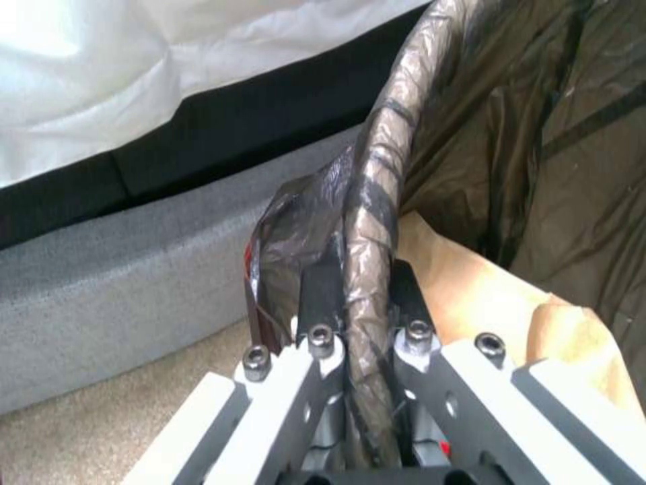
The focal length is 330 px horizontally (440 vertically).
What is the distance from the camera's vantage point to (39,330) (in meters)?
0.308

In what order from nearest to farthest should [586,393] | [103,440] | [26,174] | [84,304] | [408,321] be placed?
1. [586,393]
2. [408,321]
3. [26,174]
4. [84,304]
5. [103,440]

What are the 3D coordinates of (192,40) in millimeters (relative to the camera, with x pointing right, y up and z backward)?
(-80, 94, -203)

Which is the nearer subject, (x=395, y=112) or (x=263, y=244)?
(x=395, y=112)

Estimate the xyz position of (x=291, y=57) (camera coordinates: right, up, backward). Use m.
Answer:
(-0.024, 0.107, -0.252)

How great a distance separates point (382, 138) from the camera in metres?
0.110

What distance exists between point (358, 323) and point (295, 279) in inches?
2.34

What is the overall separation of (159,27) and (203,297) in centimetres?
25.5

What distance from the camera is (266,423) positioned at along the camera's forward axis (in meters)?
0.073

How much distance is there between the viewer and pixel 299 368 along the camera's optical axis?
0.284 ft

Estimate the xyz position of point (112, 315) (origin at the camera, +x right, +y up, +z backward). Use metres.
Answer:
(-0.214, -0.054, -0.337)

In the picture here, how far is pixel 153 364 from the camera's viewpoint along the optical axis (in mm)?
438

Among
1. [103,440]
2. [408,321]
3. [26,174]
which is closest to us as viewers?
[408,321]

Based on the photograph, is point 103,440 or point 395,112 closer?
point 395,112

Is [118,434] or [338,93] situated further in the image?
[118,434]

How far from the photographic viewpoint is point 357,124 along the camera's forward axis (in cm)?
40.4

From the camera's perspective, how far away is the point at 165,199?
32.8cm

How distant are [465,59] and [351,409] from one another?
0.387ft

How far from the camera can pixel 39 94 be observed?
0.543 feet

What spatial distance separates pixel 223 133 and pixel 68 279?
0.547 feet

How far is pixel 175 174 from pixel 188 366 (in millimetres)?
218

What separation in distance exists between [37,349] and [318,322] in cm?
36.1

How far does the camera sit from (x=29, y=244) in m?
0.287
